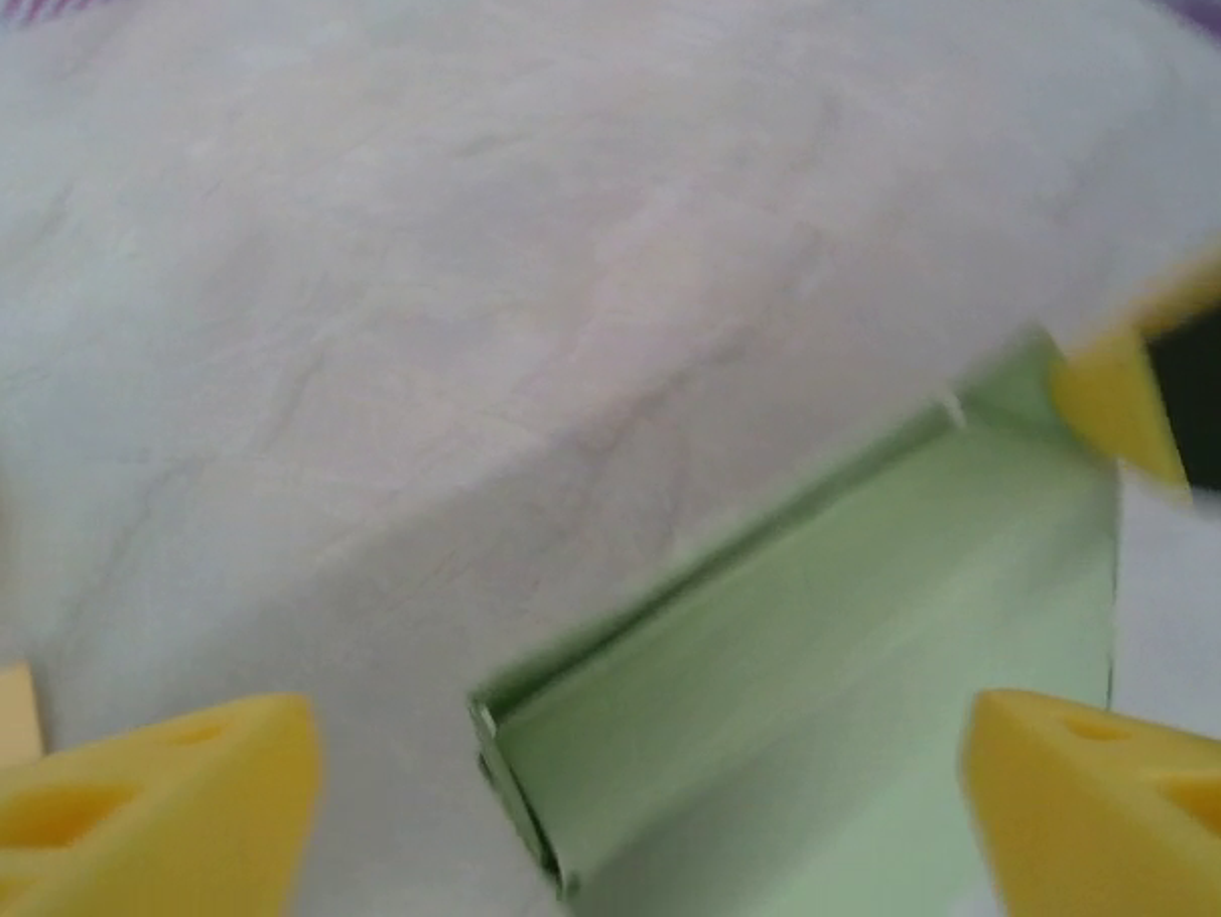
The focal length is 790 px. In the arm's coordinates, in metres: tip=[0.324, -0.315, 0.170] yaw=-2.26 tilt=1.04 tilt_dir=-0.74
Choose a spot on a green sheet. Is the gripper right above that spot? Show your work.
Green sheet: at (736, 746)
Where the gripper would land: (616, 799)
Error right in the picture ~ 0.021 m
Error up in the picture ~ 0.009 m
Picture right, in the arm's axes = (cos(yaw), sin(yaw)) = (cos(-2.26), sin(-2.26)) = (-0.636, -0.772)
Picture up, in the arm's axes = (-sin(yaw), cos(yaw)) = (0.772, -0.636)
Move = error right * picture right + error up * picture up = 0.021 * (-0.636, -0.772) + 0.009 * (0.772, -0.636) = (-0.006, -0.022) m
Goal = tip + move = (0.324, -0.315) + (-0.006, -0.022) = (0.318, -0.337) m
Distance to move = sqrt((-0.006)**2 + (-0.022)**2) = 0.023 m
Lined up (within 0.02 m)? 0.023 >= 0.02, so no
